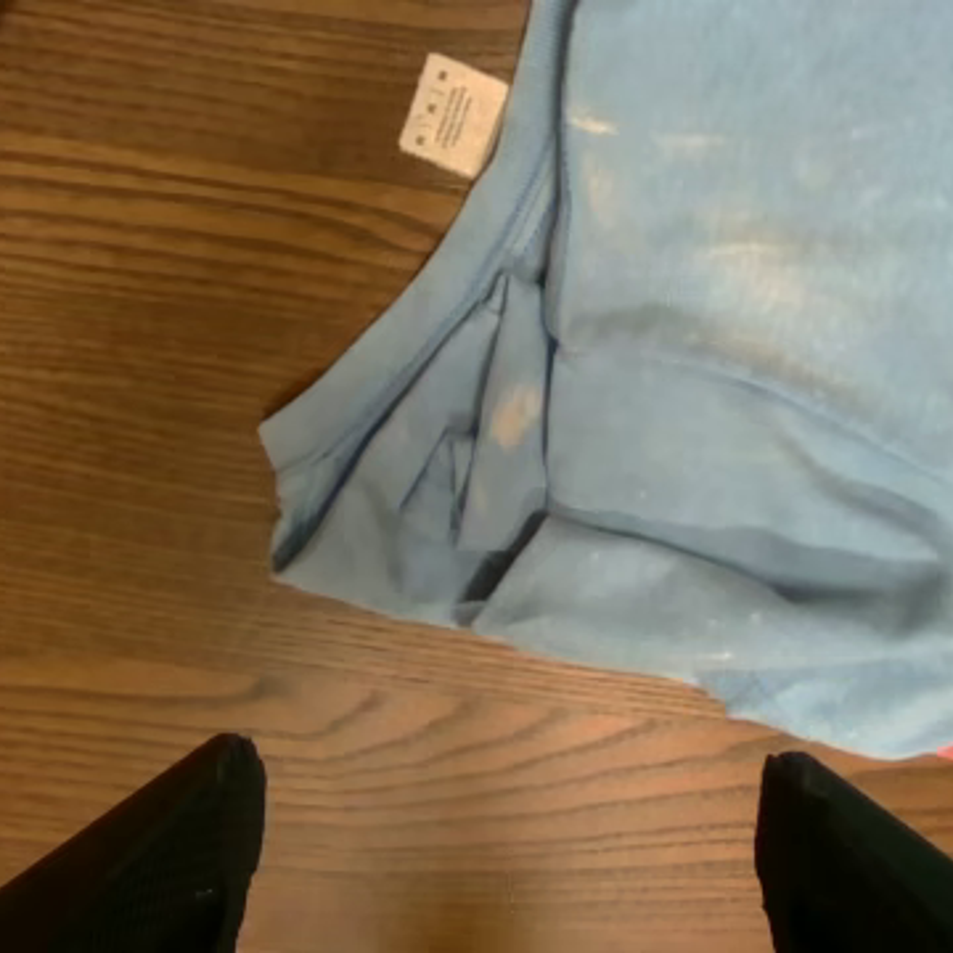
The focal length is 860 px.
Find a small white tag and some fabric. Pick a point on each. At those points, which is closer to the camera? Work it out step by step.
Small white tag: at (451, 128), depth ≈ 23.5 cm
Fabric: at (835, 419), depth ≈ 26.1 cm
Comparison: 23.5 < 26.1
Closer to the camera: small white tag
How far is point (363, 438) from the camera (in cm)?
26.3
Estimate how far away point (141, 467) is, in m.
0.266
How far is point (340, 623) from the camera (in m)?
0.284
